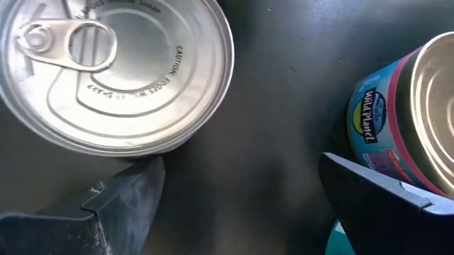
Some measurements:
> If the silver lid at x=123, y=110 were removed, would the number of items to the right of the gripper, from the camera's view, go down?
No
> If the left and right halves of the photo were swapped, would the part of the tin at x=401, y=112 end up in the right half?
No
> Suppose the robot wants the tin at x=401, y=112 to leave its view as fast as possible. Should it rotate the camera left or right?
Left
